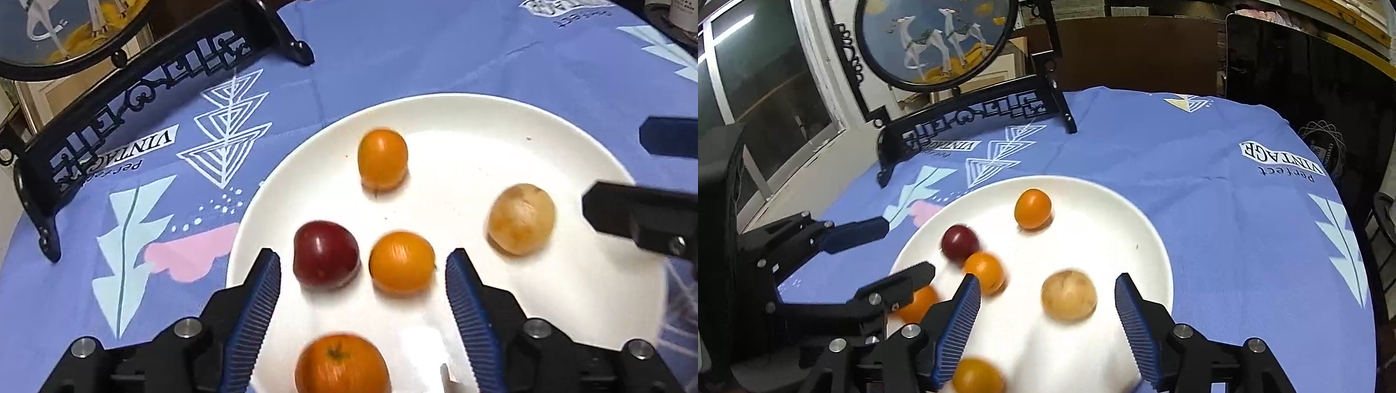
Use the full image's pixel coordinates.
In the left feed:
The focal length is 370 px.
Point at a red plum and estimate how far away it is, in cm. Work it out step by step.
Location: (324, 254)
Opposite edges: (327, 220), (327, 289)
Span in the image = 289 - 220 = 69 px
True span: about 3.9 cm
Distance from the camera = focal length * true span / span in the image = 370 * 3.9 / 69 = 20.9 cm
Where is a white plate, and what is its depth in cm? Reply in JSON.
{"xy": [596, 312], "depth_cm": 16.6}
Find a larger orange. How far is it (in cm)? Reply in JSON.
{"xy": [340, 378], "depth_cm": 14.2}
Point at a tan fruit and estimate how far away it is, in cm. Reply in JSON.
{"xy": [521, 219], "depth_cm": 19.0}
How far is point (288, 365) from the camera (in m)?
0.171
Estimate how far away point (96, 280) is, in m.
0.256
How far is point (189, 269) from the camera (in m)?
0.249
